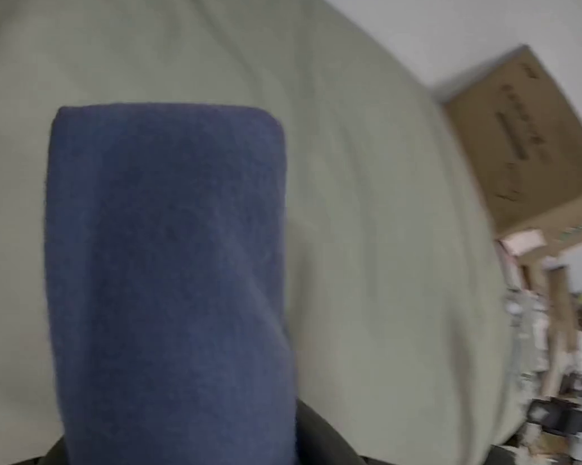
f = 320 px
(1) dist pixel <436, 207> to pixel <430, 390>, in cm? Answer in JSON.
Solution: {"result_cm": 35.2}
(2) Pixel <459, 340> — depth, in cm? Answer in JSON.
Solution: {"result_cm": 50.1}
(3) Give an estimate of the distance between pixel <140, 66> and pixel <7, 377>. I need it in cm. Answer in JSON.
Solution: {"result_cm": 29.9}
